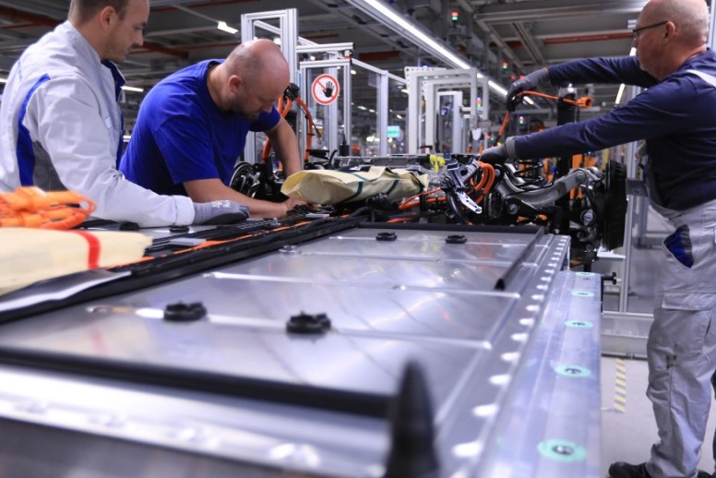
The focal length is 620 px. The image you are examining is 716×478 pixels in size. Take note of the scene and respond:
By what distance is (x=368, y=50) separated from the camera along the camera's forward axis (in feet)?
44.8

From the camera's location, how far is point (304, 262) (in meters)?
1.44

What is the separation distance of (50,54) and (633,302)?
5.55 meters

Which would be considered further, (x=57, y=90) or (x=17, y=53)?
(x=17, y=53)

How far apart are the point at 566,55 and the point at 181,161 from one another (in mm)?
14751

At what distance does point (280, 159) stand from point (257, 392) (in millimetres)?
2795

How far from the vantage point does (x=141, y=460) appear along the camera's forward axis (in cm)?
55

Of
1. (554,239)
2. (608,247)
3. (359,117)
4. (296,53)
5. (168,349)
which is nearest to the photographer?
(168,349)

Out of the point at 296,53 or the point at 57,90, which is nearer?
the point at 57,90

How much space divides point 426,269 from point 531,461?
74 centimetres

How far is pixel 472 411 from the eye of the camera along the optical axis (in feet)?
2.00

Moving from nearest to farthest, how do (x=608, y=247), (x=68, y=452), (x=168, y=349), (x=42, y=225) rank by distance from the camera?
1. (x=68, y=452)
2. (x=168, y=349)
3. (x=42, y=225)
4. (x=608, y=247)

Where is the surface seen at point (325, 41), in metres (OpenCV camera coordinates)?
(-0.74, -4.42, 13.92)

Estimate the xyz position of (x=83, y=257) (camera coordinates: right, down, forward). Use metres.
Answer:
(-0.44, 0.03, 0.99)

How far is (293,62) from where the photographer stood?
6499 millimetres

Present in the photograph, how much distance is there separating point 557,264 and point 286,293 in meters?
0.87

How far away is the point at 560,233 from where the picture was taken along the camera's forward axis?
261 centimetres

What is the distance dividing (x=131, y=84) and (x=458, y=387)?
60.0 feet

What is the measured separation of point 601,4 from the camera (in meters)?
7.94

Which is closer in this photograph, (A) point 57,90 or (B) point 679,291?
(A) point 57,90

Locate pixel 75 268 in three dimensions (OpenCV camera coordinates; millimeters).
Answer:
(-454, 47, 981)

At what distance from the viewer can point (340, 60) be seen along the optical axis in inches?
292

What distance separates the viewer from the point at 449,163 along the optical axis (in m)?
2.64
